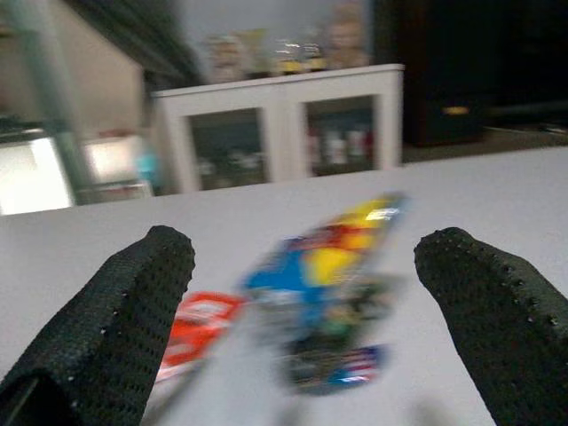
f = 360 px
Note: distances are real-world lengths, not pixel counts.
The straight-line distance between the point at [120, 312] and the point at [311, 170] is 103.3 cm.
Along the camera's viewing axis, the point at [304, 240] is 26.9 cm out.
The direct distance between the point at [304, 240] and the point at [126, 302] works out to 20.7 cm.
The distance separating the point at [216, 99] and the point at [269, 363] is roughly 84.5 cm.
